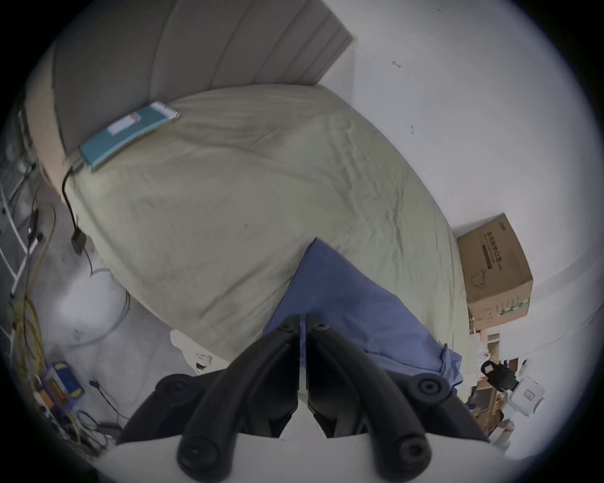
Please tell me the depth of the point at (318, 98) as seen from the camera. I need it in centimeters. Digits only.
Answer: 55.4
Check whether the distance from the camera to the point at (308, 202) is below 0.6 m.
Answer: Yes.
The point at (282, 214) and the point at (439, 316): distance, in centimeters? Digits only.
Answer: 53.0
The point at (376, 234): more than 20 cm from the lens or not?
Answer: Yes.
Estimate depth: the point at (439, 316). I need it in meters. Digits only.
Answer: 0.401
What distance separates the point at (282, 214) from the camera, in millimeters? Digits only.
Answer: 227
